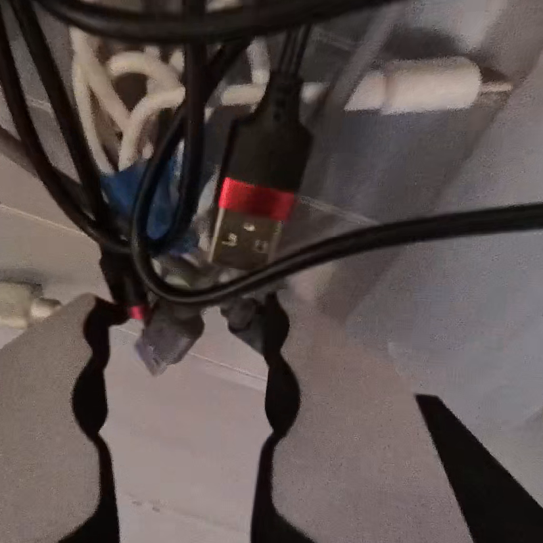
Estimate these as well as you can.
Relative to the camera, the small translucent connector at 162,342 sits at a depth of 131 millimeters.
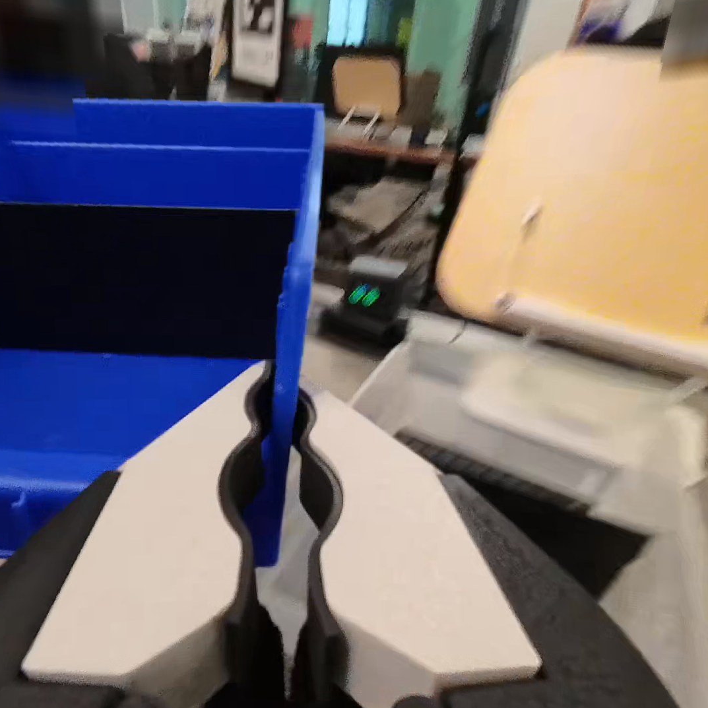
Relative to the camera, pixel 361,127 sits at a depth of 2928 millimeters.
